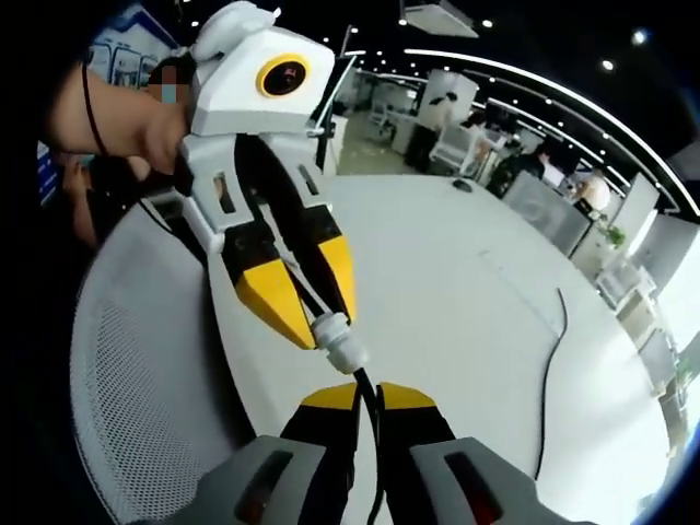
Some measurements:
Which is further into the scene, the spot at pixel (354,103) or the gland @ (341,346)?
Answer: The spot at pixel (354,103) is the farther one.
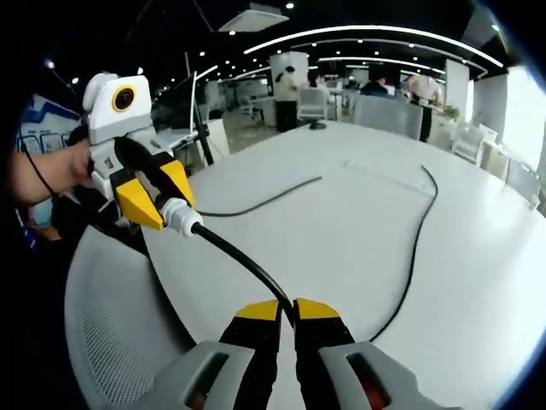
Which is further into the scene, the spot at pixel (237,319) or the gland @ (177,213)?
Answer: The gland @ (177,213) is the farther one.
